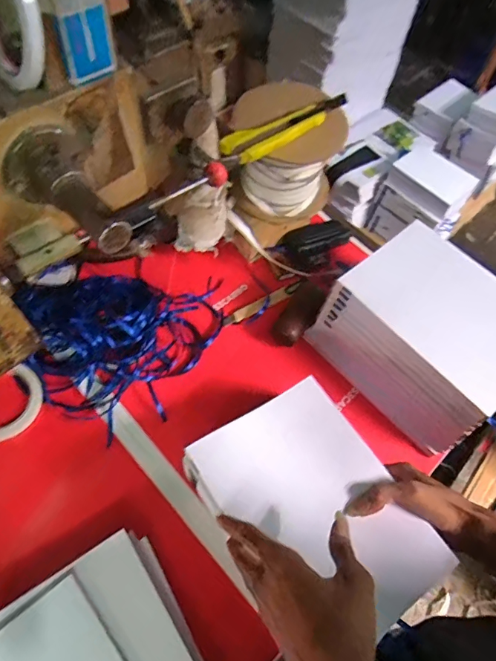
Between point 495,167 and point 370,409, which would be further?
point 495,167

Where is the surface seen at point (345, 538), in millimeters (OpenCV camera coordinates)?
(80, 170, 362)

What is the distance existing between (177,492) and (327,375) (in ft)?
0.816

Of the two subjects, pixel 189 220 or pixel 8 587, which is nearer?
pixel 8 587

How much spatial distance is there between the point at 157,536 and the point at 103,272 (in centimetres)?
37.1

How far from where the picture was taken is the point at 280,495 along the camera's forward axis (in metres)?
0.441

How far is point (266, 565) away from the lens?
0.325 meters

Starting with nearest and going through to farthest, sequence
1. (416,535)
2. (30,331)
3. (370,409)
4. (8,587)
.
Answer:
(30,331) < (416,535) < (8,587) < (370,409)

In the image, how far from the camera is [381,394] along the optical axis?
581mm

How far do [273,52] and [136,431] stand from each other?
4.729 feet

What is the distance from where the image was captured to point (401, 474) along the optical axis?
48.8cm

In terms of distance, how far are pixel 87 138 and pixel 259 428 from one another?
32.5cm

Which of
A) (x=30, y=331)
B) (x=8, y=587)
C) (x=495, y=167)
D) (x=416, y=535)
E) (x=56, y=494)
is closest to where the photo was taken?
(x=30, y=331)

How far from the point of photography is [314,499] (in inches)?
17.56

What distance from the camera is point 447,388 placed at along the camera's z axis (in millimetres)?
508

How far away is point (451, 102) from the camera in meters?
1.777

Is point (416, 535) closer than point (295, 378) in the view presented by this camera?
Yes

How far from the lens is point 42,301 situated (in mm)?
617

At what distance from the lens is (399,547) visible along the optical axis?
0.431m

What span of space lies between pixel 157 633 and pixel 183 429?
22.1 centimetres

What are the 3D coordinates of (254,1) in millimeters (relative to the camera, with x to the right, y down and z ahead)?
(21, -1084, 1457)

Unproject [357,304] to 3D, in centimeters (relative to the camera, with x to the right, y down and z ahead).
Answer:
(13.6, -3.2, 55.0)

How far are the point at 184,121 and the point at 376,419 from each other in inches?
16.97
